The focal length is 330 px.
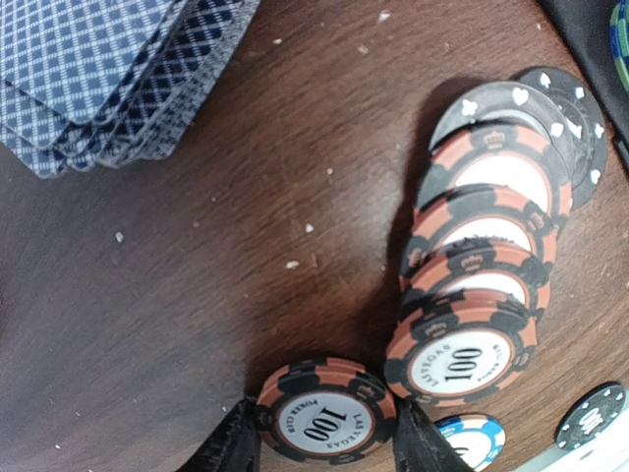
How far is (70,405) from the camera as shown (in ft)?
0.330

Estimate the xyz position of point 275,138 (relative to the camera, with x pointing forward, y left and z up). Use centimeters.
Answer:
(7.1, 1.1, 2.4)

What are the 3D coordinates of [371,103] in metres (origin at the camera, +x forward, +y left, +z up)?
(0.068, -0.010, 0.031)

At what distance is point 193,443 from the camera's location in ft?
0.332

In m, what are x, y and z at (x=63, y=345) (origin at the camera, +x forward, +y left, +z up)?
(0.091, 0.095, -0.036)

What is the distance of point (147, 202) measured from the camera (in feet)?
0.248

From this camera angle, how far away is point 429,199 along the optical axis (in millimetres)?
67

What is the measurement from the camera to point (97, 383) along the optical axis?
0.311 feet

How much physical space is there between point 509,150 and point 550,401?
96 millimetres

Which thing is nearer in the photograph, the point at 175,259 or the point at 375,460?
the point at 175,259

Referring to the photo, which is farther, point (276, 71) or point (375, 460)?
point (375, 460)

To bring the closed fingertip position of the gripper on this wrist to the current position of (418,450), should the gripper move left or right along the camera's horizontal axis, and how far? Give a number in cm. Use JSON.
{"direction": "right", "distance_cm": 2.1}

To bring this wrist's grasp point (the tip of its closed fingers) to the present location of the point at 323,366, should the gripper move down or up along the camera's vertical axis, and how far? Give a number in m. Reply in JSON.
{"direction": "up", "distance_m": 0.022}

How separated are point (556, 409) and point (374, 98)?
0.126m

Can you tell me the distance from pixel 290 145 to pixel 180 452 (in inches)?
4.66

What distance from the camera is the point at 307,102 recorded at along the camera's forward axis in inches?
2.70

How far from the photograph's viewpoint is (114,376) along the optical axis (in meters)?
0.093

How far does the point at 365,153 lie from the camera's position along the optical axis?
0.072 m

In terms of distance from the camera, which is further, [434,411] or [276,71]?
[434,411]

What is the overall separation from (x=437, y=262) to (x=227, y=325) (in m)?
0.056

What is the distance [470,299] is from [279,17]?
3.01 inches

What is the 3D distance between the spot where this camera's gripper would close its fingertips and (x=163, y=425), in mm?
61

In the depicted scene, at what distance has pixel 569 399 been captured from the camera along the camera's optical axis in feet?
0.307

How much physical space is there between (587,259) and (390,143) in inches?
2.74

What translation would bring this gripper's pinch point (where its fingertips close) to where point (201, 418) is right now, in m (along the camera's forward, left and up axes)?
(0.003, 0.042, -0.006)
